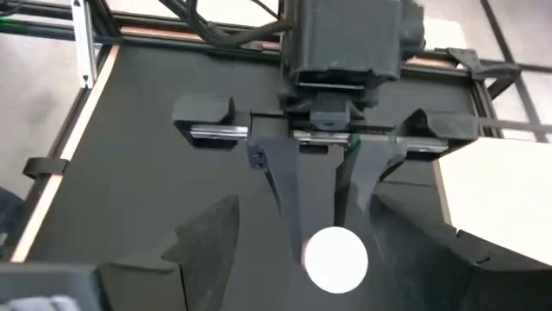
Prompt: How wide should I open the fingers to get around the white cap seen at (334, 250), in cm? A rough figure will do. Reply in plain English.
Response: I'd estimate 3 cm.

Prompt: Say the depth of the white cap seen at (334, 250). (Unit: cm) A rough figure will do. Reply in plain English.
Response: About 12 cm.

